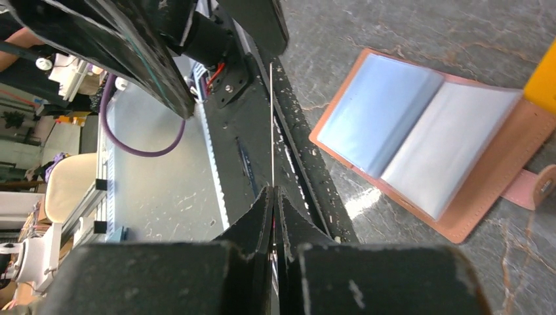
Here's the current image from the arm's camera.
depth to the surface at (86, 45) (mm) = 119
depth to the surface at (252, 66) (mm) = 386
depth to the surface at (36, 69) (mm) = 1130
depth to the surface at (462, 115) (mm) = 195
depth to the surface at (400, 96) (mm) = 232
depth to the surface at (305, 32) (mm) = 337
